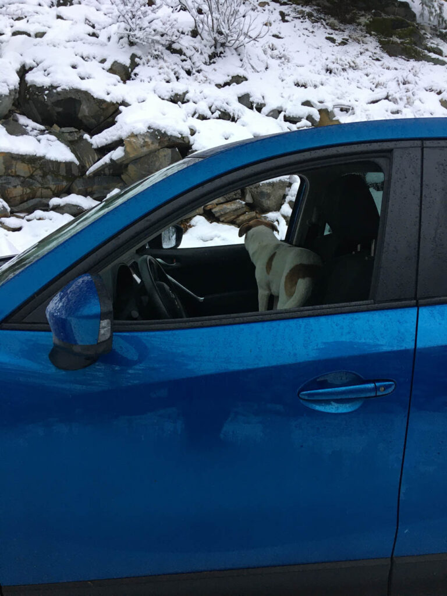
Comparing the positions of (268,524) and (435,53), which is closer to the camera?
(268,524)

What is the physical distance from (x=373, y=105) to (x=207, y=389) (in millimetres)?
9127

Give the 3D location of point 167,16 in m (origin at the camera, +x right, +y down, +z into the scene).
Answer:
(-0.94, -4.70, 9.42)

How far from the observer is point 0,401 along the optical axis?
1.49 metres

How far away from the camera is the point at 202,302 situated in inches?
112

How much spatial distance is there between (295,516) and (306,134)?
3.61ft

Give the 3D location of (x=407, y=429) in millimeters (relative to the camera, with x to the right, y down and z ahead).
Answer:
(485, 348, 1489)

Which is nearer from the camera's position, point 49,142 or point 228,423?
point 228,423

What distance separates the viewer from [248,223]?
279cm

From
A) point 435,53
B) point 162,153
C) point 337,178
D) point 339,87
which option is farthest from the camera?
point 435,53

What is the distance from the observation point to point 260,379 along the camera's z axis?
58.2 inches

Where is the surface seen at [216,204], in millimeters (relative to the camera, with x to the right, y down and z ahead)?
(-77, -1078, 6508)

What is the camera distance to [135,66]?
28.7 ft

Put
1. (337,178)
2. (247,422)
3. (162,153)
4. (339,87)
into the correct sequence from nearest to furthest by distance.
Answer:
1. (247,422)
2. (337,178)
3. (162,153)
4. (339,87)

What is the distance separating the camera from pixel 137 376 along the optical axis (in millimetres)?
1486

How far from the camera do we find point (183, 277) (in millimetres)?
3148

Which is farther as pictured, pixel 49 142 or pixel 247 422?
pixel 49 142

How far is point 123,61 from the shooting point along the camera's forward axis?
28.1 feet

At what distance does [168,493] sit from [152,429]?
180 millimetres

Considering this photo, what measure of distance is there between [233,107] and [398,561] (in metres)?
7.70

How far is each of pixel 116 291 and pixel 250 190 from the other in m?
5.26

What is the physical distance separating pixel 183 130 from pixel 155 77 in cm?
157

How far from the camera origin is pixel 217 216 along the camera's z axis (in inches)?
260
